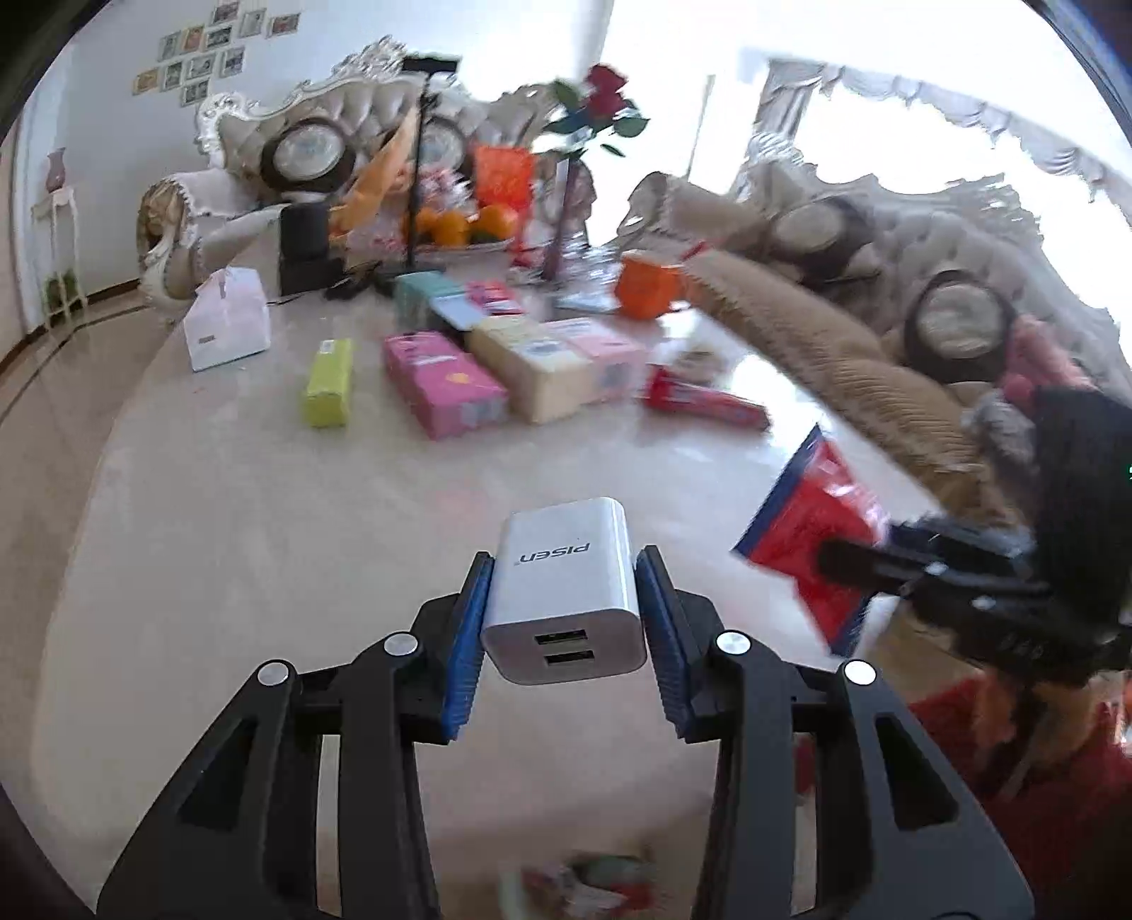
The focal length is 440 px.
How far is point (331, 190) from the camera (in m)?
1.31
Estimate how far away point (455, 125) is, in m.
1.45
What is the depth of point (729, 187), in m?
2.84
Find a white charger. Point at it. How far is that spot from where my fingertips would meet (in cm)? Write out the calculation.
Where the fingertips would meet: pixel (563, 572), depth ~ 13.1 cm
White charger: pixel (564, 618), depth ~ 9.0 cm
Ahead = object depth - fingertip depth = 9.0 - 13.1 = -4.1 cm
Right of the fingertips ~ 0.0 cm
Down from the fingertips ~ 0.0 cm
Total distance = sqrt(ahead**2 + right**2 + down**2) = sqrt((-4.1)**2 + 0.0**2 + 0.0**2) = 4.1 cm
